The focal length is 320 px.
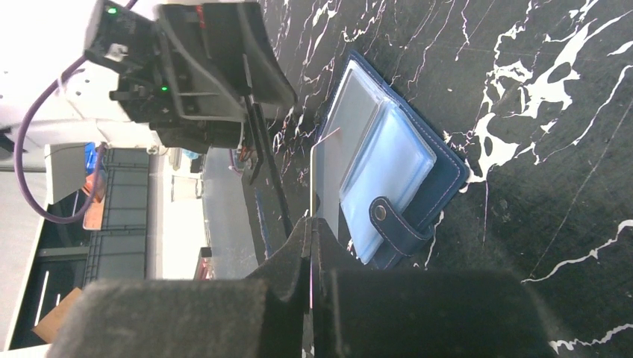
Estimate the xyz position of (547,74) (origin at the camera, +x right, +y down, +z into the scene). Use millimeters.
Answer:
(101, -48, 141)

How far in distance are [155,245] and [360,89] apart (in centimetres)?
247.0

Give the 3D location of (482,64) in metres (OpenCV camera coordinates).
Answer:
(0.087, -0.062, 0.169)

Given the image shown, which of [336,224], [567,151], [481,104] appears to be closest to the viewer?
[567,151]

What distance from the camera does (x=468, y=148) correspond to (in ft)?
0.577

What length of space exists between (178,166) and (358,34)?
1437mm

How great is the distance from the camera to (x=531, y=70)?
0.481 ft

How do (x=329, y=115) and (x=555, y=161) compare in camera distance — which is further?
(x=329, y=115)

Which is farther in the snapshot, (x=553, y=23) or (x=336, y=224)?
(x=336, y=224)

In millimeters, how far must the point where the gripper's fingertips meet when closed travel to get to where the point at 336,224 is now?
142

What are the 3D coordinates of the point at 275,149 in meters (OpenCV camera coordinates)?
(-0.058, -0.046, 0.454)

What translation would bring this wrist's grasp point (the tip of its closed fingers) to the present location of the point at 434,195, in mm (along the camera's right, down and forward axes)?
(77, -10, 43)

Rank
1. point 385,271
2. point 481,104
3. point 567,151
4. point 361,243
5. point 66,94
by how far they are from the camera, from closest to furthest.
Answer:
point 385,271
point 567,151
point 481,104
point 361,243
point 66,94

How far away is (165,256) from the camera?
230.5 centimetres

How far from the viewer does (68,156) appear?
983 millimetres

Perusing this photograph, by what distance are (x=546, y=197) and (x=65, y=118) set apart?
1.943 feet

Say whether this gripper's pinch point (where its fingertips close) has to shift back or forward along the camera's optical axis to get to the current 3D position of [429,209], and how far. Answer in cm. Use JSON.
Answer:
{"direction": "forward", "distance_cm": 4.6}

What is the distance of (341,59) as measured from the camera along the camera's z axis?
11.73 inches

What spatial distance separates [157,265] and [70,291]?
67.1 centimetres

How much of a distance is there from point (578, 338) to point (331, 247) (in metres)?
0.111

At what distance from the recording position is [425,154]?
18.2 cm

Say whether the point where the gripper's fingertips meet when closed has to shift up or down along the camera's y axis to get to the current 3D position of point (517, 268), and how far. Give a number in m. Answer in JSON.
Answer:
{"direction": "down", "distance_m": 0.023}

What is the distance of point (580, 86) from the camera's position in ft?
0.425

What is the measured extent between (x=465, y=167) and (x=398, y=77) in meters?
0.087

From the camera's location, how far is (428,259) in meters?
0.199

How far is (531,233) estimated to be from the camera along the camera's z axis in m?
0.145
